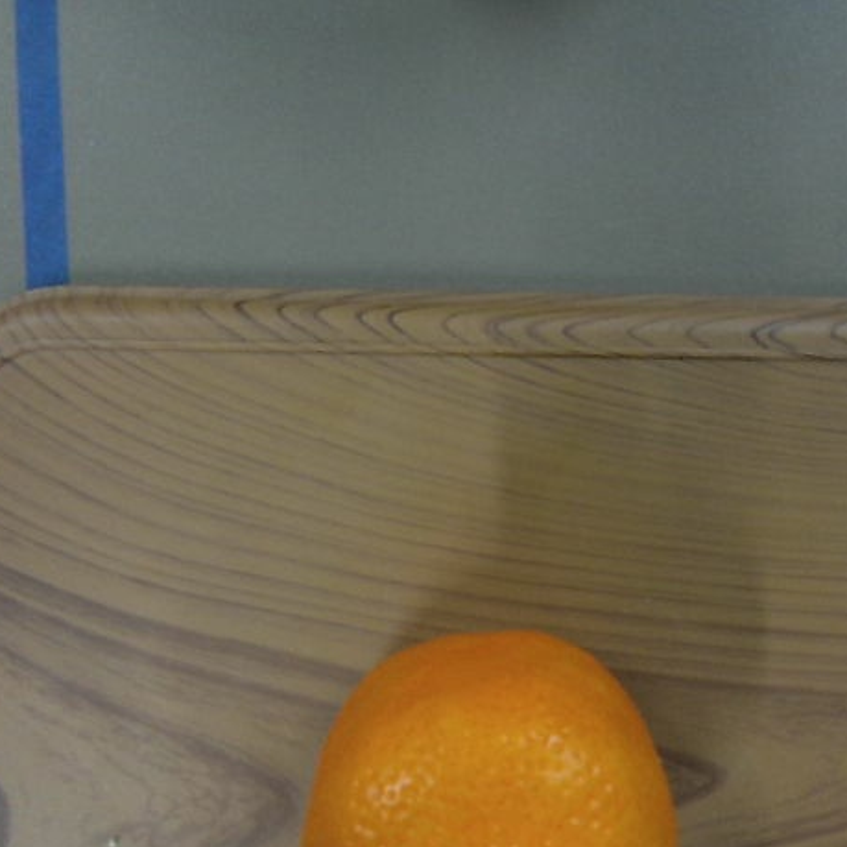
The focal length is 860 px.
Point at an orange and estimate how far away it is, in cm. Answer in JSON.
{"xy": [482, 742], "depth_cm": 14.7}
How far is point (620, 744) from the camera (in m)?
0.15
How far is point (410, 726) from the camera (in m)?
0.15
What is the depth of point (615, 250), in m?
0.20
